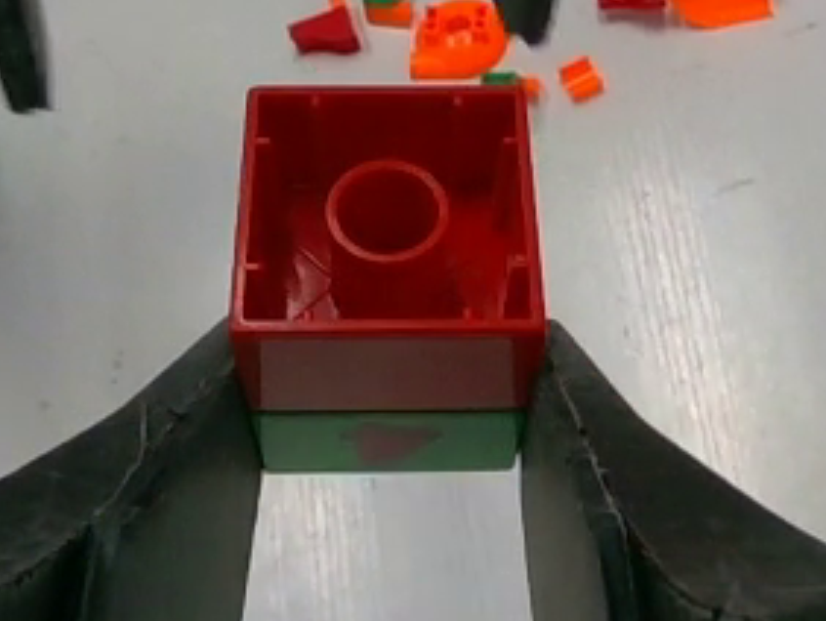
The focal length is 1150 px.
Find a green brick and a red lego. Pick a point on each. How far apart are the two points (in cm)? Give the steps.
Green brick: pixel (297, 440), depth ≈ 13.4 cm
Red lego: pixel (388, 235), depth ≈ 12.8 cm
Gap in the image plane ≈ 2.6 cm
Depth gap = 13.4 - 12.8 = 0.6 cm
Distance = sqrt(gap in the image plane^2 + depth gap^2) = sqrt(2.6^2 + 0.6^2) = 2.7 cm
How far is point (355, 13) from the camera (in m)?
0.594
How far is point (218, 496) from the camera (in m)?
0.112
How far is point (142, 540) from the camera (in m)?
0.085
